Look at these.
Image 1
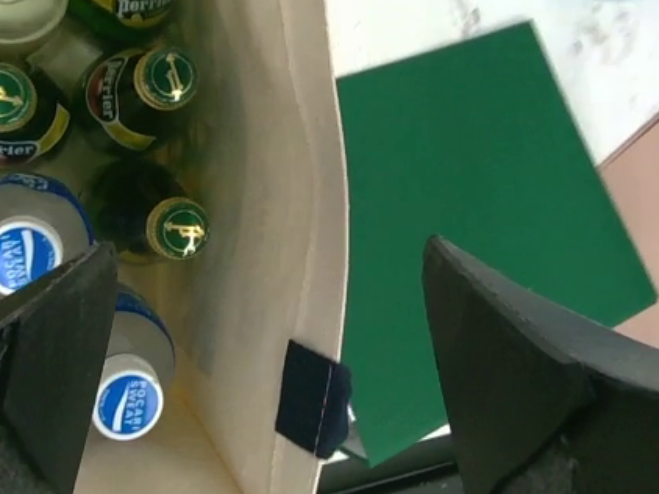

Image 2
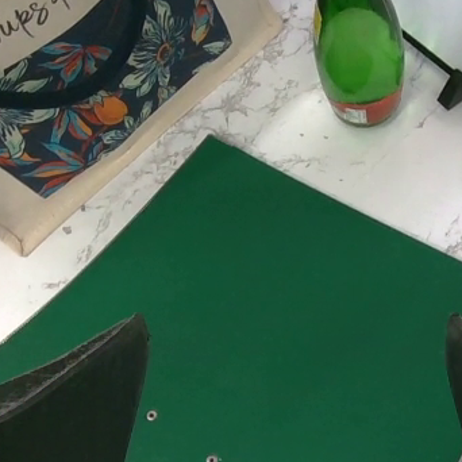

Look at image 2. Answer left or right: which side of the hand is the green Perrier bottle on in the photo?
right

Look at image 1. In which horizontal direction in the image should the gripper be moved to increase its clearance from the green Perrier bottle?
right

